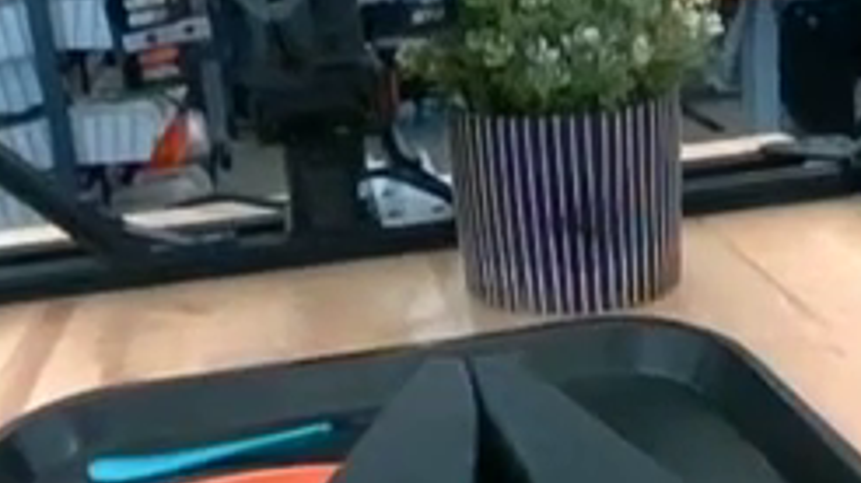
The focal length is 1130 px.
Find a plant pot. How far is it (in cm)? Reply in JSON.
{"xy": [568, 180], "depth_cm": 58.5}
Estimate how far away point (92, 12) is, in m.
2.711
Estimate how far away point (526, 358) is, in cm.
53.1
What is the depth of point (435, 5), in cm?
60.2
